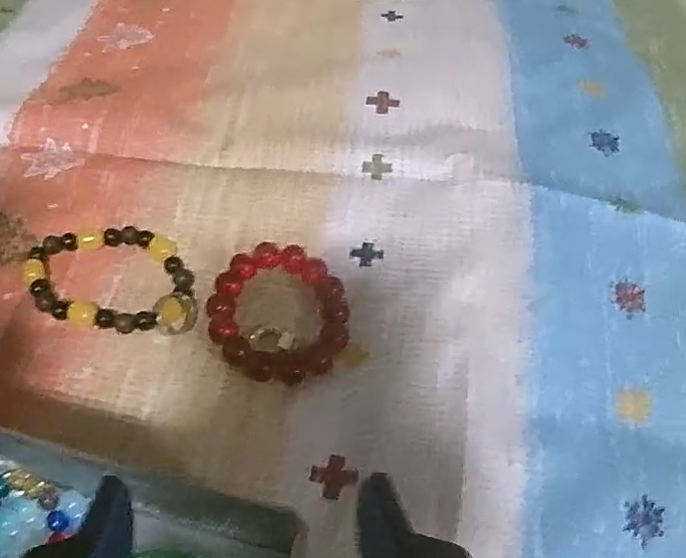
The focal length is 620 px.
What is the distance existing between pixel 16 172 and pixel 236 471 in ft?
0.731

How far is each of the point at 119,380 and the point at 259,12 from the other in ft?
0.981

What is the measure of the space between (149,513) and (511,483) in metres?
0.146

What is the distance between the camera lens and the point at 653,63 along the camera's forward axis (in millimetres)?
431

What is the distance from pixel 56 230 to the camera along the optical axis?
303 millimetres

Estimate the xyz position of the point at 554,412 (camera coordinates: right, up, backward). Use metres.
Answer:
(0.096, -0.057, -0.260)

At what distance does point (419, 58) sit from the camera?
1.310 feet

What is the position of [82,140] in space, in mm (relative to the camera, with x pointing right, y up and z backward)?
(-153, 87, -343)

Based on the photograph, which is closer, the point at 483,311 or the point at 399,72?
the point at 483,311

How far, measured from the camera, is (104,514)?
0.096m

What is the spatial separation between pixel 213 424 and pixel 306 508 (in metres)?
0.054

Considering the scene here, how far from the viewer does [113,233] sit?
1.000 ft

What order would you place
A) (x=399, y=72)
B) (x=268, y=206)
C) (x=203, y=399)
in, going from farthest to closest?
(x=399, y=72), (x=268, y=206), (x=203, y=399)

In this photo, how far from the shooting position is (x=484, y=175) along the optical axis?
0.336 meters

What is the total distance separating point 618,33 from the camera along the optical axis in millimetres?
450

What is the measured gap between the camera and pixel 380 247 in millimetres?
307

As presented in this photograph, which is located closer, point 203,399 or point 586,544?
point 586,544

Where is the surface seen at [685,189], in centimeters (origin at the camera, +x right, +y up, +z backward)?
(21.8, 6.1, -34.7)

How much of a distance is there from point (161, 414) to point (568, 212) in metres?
0.234

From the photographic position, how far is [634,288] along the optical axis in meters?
0.301

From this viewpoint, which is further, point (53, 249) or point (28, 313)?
point (53, 249)

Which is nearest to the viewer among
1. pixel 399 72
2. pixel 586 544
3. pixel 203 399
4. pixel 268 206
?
pixel 586 544

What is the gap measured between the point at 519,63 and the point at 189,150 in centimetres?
23.4
